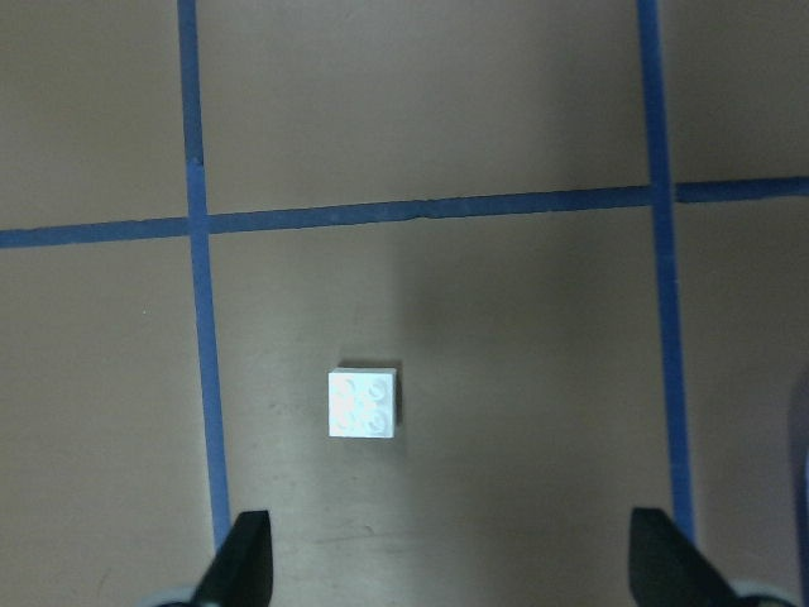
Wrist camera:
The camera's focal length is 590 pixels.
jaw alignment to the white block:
3.7cm to the left / 0.0cm up
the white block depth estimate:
28.9cm
